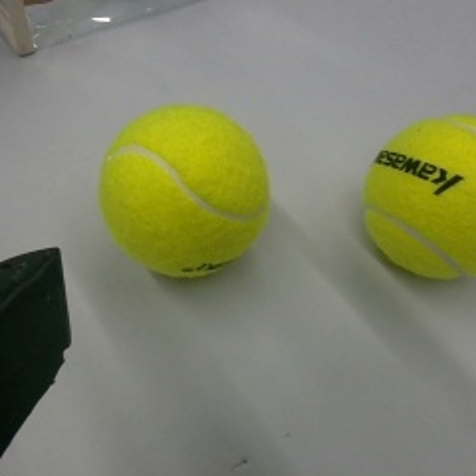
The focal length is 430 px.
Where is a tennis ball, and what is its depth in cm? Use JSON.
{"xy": [455, 191], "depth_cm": 15.0}
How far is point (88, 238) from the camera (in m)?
0.196
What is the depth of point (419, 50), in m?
0.295
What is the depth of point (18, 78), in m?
0.254
